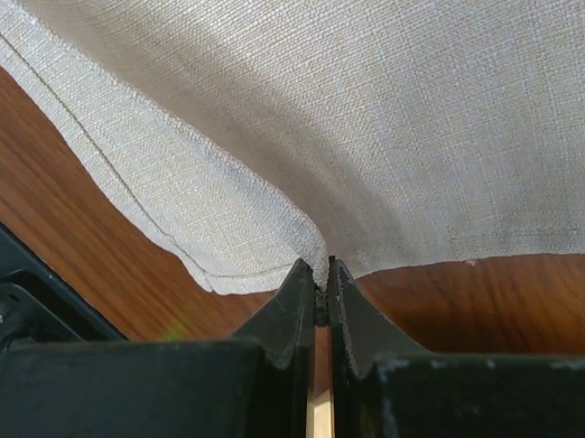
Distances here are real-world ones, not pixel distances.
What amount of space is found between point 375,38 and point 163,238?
115 millimetres

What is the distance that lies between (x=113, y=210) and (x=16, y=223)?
66mm

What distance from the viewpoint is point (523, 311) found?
0.153m

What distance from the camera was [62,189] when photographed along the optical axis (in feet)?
0.639

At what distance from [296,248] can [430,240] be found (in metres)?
0.048

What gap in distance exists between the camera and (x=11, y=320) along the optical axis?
0.266 metres

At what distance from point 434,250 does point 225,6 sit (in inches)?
3.96

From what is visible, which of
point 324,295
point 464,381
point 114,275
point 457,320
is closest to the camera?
point 464,381

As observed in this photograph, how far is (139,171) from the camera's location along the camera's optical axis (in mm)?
167

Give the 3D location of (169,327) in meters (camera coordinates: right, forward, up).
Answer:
(-0.065, 0.241, -0.058)

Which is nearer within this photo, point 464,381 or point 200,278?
point 464,381

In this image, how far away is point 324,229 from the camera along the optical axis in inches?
6.15

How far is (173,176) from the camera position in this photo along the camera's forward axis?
0.164m

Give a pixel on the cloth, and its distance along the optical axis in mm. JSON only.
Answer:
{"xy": [407, 83], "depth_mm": 119}

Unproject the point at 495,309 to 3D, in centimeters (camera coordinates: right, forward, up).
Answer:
(7.5, 15.7, -3.3)

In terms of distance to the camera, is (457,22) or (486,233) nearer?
(457,22)

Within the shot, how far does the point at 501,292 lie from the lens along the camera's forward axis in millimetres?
151

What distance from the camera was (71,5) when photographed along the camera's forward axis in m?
0.137
